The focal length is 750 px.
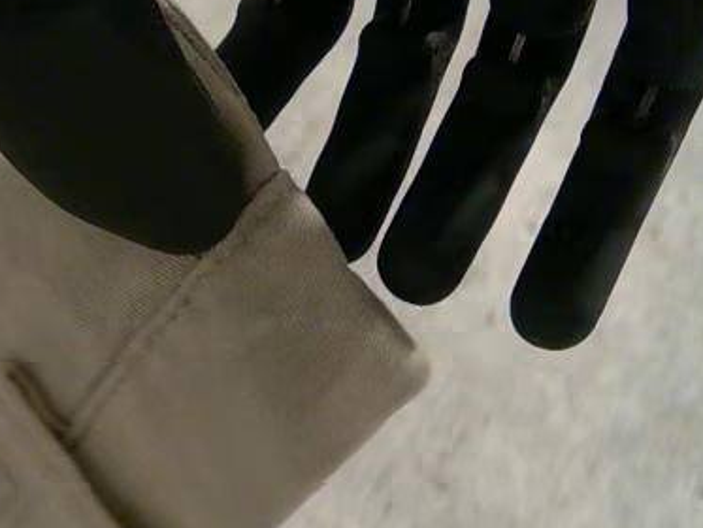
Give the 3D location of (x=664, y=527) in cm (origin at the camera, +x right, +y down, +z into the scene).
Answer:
(23.0, 19.3, 53.7)

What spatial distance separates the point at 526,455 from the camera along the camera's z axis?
0.545 metres

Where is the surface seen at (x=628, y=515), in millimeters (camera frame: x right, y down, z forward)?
(203, 185, 537)

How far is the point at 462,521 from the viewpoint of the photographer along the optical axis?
1.688 feet

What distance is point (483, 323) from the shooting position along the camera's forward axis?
590 millimetres

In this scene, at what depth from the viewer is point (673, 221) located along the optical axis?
67.0cm

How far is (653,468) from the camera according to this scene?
55.7 centimetres

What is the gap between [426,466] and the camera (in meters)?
0.529

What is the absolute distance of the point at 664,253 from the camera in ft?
2.140

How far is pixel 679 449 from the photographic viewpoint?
0.569 m

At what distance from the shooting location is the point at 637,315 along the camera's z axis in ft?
2.033
